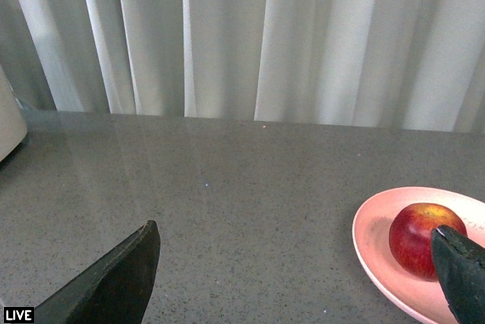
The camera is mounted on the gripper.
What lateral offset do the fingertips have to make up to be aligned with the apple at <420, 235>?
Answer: 15.8 cm to the right
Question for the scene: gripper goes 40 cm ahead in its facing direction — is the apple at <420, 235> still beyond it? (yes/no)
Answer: no
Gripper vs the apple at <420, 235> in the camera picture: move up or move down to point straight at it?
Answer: down
